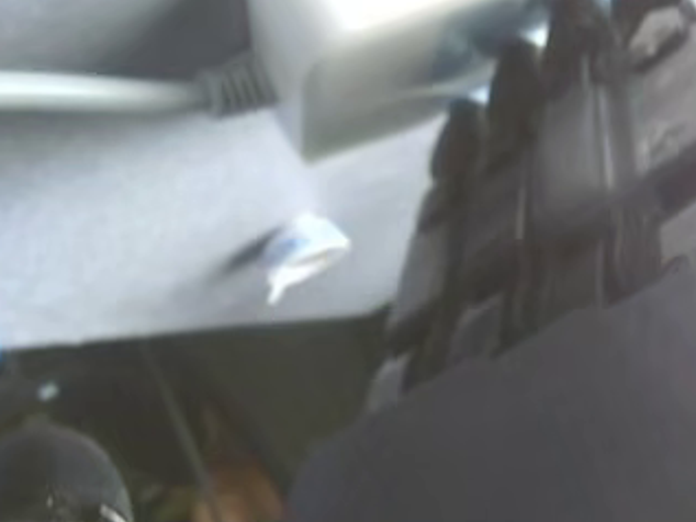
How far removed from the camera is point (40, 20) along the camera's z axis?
148 mm

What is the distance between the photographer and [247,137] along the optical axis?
243mm

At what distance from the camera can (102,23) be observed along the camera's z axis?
0.512ft

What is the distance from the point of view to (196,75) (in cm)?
18.4

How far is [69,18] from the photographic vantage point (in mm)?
150
